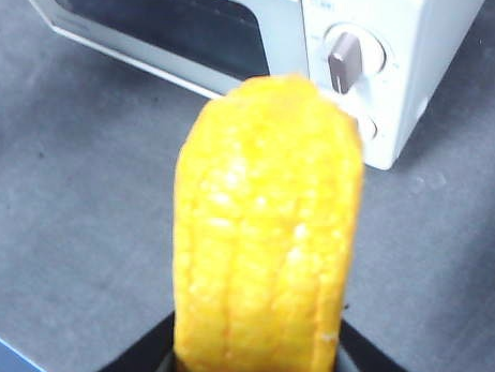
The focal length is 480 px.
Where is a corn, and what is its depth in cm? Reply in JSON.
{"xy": [268, 186], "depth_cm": 8.5}
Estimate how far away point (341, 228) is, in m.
0.09
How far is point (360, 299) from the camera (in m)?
0.37
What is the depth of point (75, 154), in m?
0.46
